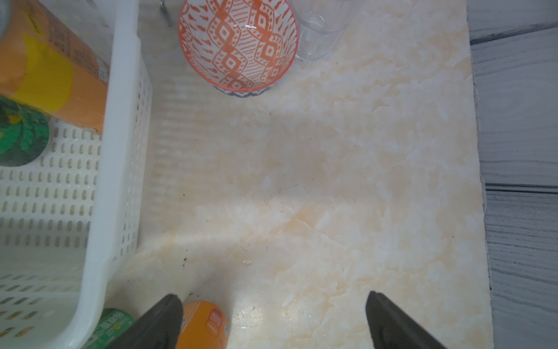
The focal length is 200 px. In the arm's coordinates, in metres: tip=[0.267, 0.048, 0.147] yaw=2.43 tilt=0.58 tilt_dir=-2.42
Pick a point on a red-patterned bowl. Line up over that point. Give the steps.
Red-patterned bowl: at (239, 37)
Where the gripper would land: (266, 243)
Offset right in the image: about -0.036 m
Offset up in the image: about 0.225 m
Image right, in the arm's axes = (cos(yaw), sin(yaw)) = (cos(2.43), sin(2.43)) = (-0.757, 0.653)
Image up, in the arm's axes = (-sin(yaw), cos(yaw)) = (-0.653, -0.757)
Move = offset right * image right + offset up * image up = -0.036 * (-0.757, 0.653) + 0.225 * (-0.653, -0.757) = (-0.120, -0.194) m
Target = tip + move = (0.267, 0.048) + (-0.120, -0.194) = (0.147, -0.146) m
Length of the move = sqrt((-0.120)^2 + (-0.194)^2) = 0.228 m
Lined up before the move (within 0.02 m)? 0.228 >= 0.02, so no
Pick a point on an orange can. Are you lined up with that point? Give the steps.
Orange can: at (204, 329)
Where the gripper would land: (266, 243)
Offset right in the image: about -0.056 m
Offset up in the image: about -0.063 m
Image right, in the arm's axes = (cos(yaw), sin(yaw)) = (cos(2.43), sin(2.43)) = (-0.757, 0.653)
Image up, in the arm's axes = (-sin(yaw), cos(yaw)) = (-0.653, -0.757)
Move = offset right * image right + offset up * image up = -0.056 * (-0.757, 0.653) + (-0.063) * (-0.653, -0.757) = (0.084, 0.011) m
Target = tip + move = (0.267, 0.048) + (0.084, 0.011) = (0.351, 0.059) m
Length of the move = sqrt(0.084^2 + 0.011^2) = 0.085 m
Lined up (within 0.02 m)? 0.085 >= 0.02, so no
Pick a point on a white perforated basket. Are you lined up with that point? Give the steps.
White perforated basket: at (70, 198)
Where the gripper would land: (266, 243)
Offset right in the image: about -0.212 m
Offset up in the image: about 0.047 m
Image right, in the arm's axes = (cos(yaw), sin(yaw)) = (cos(2.43), sin(2.43)) = (-0.757, 0.653)
Image up, in the arm's axes = (-sin(yaw), cos(yaw)) = (-0.653, -0.757)
Move = offset right * image right + offset up * image up = -0.212 * (-0.757, 0.653) + 0.047 * (-0.653, -0.757) = (0.130, -0.174) m
Target = tip + move = (0.267, 0.048) + (0.130, -0.174) = (0.397, -0.126) m
Length of the move = sqrt(0.130^2 + (-0.174)^2) = 0.217 m
Lined up (within 0.02 m)? 0.217 >= 0.02, so no
